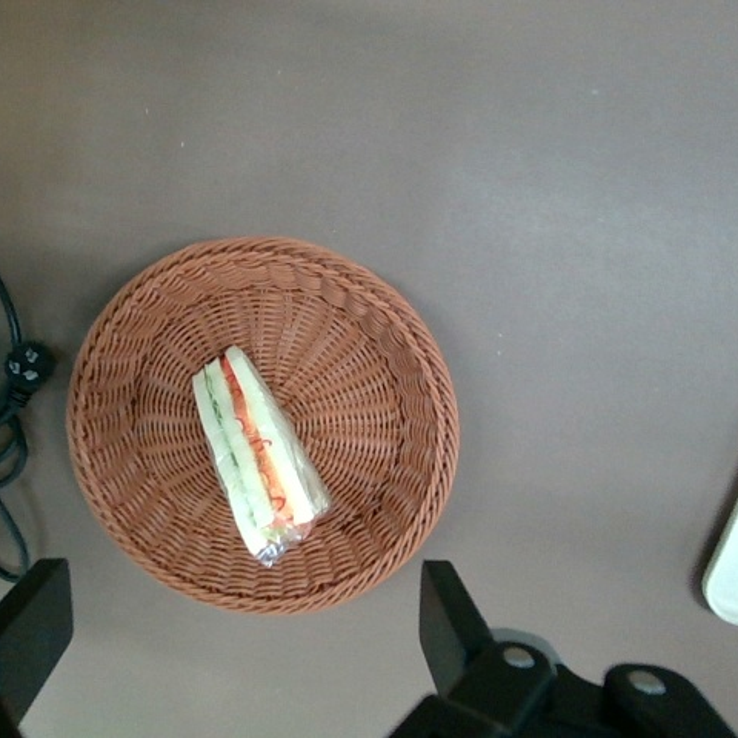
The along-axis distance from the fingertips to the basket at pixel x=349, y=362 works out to 30.4 cm.
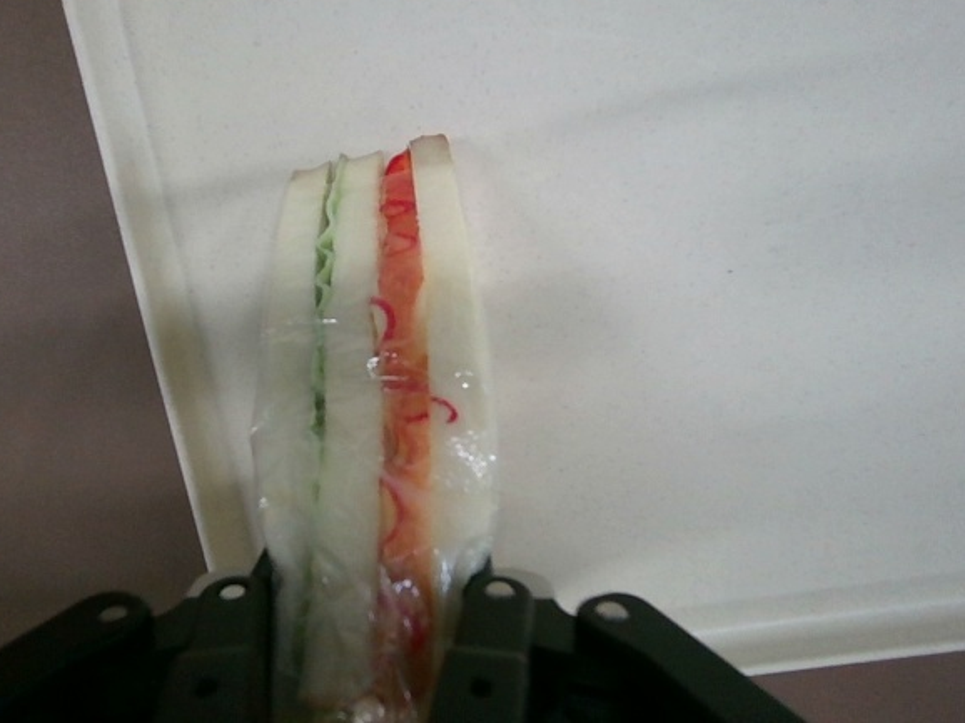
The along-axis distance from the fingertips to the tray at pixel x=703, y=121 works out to 4.1 cm.
